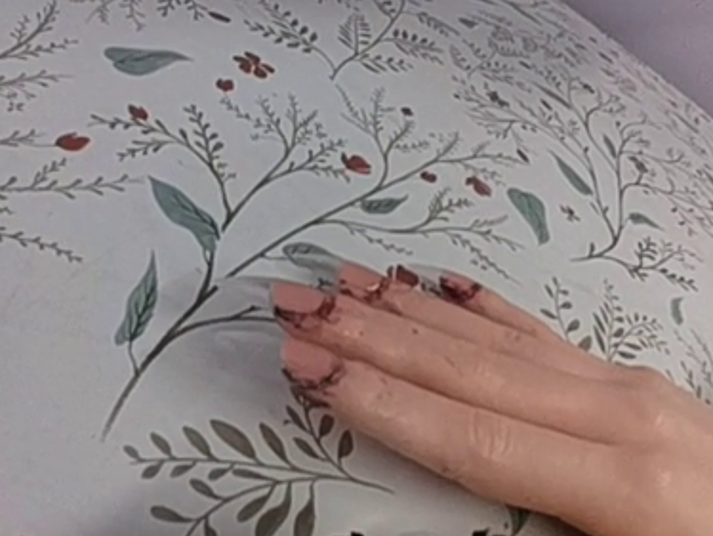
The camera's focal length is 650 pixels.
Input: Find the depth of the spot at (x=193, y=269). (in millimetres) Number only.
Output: 159
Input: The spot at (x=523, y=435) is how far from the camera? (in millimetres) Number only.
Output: 132
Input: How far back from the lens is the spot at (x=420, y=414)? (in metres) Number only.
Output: 0.128
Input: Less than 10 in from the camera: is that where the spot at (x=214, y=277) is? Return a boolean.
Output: True
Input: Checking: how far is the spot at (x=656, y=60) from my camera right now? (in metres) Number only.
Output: 0.637
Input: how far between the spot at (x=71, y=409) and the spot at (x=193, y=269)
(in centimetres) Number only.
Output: 5.1
